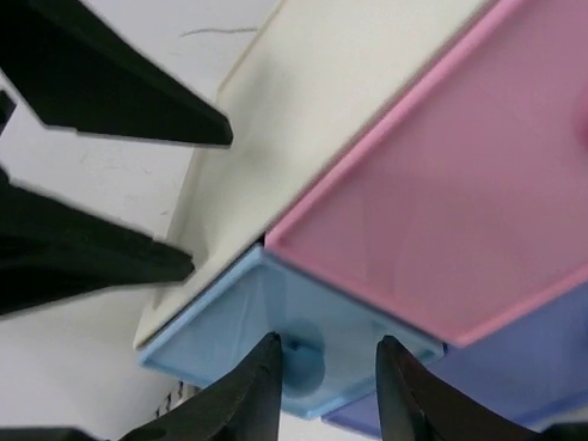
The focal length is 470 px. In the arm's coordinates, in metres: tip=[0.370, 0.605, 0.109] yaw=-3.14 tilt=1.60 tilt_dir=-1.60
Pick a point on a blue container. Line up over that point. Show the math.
Blue container: at (332, 332)
Where the gripper would land: (330, 346)
Error right in the image: about 0.007 m
Error up in the image: about -0.001 m
Image right, in the arm's axes = (cos(yaw), sin(yaw)) = (cos(-3.14), sin(-3.14)) = (-1.000, -0.002)
Image up, in the arm's axes = (-sin(yaw), cos(yaw)) = (0.002, -1.000)
Move = error right * image right + error up * image up = 0.007 * (-1.000, -0.002) + (-0.001) * (0.002, -1.000) = (-0.007, 0.001) m
Target = tip + move = (0.370, 0.605) + (-0.007, 0.001) = (0.363, 0.606) m
Distance to move = sqrt((-0.007)^2 + 0.001^2) = 0.007 m
Lined up already (within 0.02 m)? 0.007 < 0.02, so yes
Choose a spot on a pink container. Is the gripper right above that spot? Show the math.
Pink container: at (470, 209)
Where the gripper would land: (330, 346)
Error right in the image: about 0.062 m
Error up in the image: about 0.001 m
Image right, in the arm's axes = (cos(yaw), sin(yaw)) = (cos(-3.14), sin(-3.14)) = (-1.000, -0.002)
Image up, in the arm's axes = (-sin(yaw), cos(yaw)) = (0.002, -1.000)
Move = error right * image right + error up * image up = 0.062 * (-1.000, -0.002) + 0.001 * (0.002, -1.000) = (-0.062, -0.001) m
Target = tip + move = (0.370, 0.605) + (-0.062, -0.001) = (0.308, 0.604) m
Distance to move = sqrt((-0.062)^2 + (-0.001)^2) = 0.062 m
Lined up (within 0.02 m)? 0.062 >= 0.02, so no
